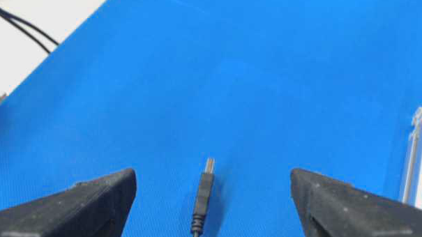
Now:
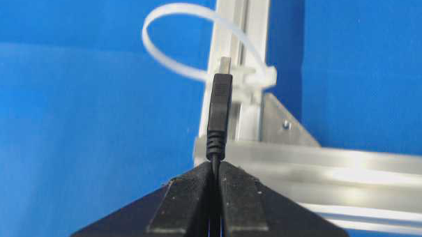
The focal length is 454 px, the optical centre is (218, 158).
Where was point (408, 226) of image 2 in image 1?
out of view
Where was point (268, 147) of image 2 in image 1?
out of view
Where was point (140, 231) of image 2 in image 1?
on the gripper
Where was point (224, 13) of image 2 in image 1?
out of view
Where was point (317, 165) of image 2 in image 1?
out of view
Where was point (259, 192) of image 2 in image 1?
on the gripper
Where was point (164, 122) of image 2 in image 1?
out of view
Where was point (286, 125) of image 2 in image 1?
out of view
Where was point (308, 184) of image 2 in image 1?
out of view
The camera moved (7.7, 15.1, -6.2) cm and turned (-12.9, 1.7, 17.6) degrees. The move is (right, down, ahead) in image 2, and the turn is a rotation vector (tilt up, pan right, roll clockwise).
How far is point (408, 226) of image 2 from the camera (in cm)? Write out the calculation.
Match in image 1: out of view, so can't triangulate
Depth ≈ 20.9 cm
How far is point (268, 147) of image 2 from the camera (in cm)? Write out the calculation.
Match in image 1: out of view, so can't triangulate
Depth ≈ 21.3 cm
